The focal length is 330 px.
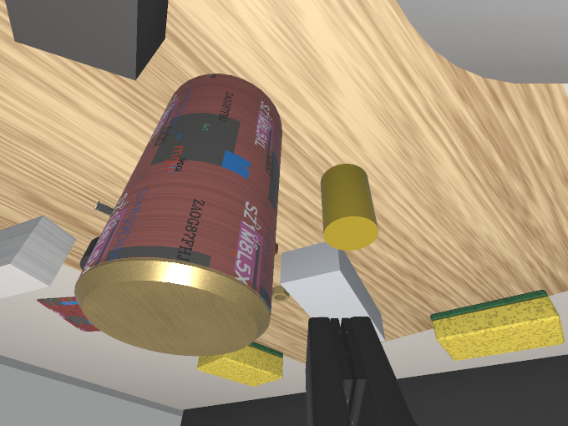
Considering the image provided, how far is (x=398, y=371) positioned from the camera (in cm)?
49.9

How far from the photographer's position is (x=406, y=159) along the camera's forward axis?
210mm

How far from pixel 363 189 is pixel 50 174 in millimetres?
211

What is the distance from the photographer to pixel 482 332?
32.4 cm

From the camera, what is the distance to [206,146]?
0.129 meters

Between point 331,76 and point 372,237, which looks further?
point 372,237

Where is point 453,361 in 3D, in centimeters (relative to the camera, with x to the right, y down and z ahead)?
(23.2, 20.4, 46.1)

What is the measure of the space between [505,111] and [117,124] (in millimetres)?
220

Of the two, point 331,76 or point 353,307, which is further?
point 353,307

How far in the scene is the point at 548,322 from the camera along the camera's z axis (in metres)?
0.303

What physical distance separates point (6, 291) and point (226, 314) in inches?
9.99

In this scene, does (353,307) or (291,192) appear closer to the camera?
(291,192)

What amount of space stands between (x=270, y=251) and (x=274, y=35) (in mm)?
104

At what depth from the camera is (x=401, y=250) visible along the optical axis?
0.279 meters

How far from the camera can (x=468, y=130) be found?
19.4 centimetres

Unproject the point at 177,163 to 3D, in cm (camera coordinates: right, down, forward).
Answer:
(-3.9, -1.8, 12.1)

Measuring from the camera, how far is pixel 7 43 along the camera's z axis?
6.53 inches
